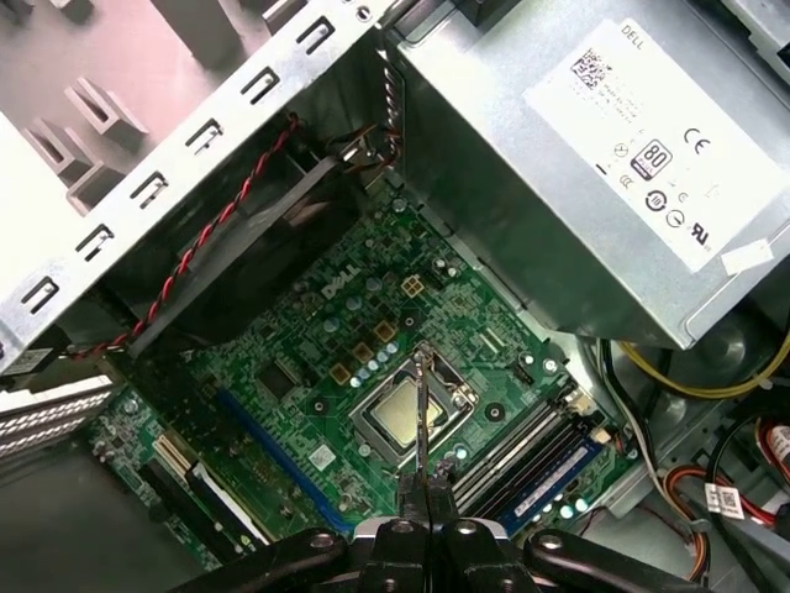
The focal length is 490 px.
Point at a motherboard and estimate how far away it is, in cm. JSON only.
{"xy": [294, 413], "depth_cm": 29.7}
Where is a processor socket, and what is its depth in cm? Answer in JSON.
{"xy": [385, 416], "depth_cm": 29.0}
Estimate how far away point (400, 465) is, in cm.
29.1
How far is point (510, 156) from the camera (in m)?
0.155
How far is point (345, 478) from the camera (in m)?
0.295
